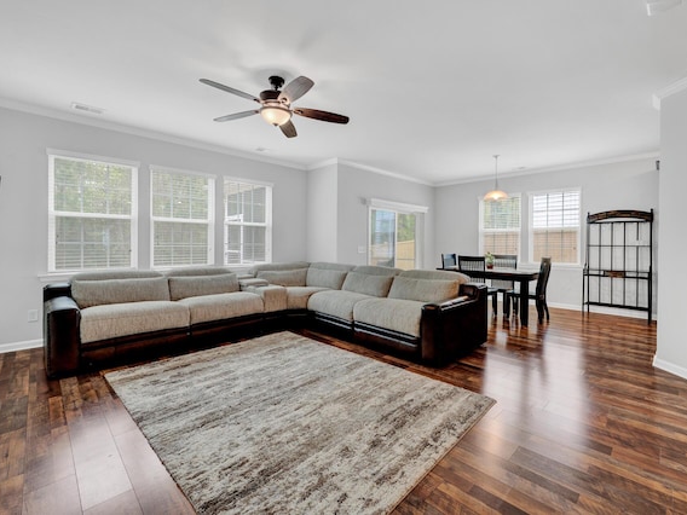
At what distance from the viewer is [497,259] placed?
6068mm

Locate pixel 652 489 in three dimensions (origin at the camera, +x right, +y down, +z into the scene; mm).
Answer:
(1518, 1139, 1691)

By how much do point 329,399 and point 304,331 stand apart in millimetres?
2090

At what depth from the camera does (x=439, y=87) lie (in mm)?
3272

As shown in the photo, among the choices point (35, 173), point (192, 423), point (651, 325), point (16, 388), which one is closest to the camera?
point (192, 423)

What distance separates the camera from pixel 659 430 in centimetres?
222

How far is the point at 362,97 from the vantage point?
3.49m

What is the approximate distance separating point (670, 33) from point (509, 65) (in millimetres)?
1016

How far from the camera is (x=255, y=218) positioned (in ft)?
19.1

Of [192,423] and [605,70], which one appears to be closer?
[192,423]

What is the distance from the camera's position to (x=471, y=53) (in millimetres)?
2689

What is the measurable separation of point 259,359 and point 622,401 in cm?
312

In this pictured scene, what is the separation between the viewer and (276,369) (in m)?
3.22

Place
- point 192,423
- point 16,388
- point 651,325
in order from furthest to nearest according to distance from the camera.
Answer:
point 651,325 > point 16,388 > point 192,423

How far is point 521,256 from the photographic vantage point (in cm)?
691

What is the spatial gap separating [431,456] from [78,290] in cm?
386

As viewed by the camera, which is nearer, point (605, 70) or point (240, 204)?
point (605, 70)

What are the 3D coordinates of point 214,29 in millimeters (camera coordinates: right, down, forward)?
(-912, -1610, 2370)

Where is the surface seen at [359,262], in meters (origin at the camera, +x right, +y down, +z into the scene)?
(0.31, 0.10, 6.50)

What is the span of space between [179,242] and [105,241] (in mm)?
902

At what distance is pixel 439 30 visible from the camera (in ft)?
7.87

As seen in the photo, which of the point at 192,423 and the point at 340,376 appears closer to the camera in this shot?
the point at 192,423

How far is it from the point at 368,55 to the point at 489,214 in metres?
5.59
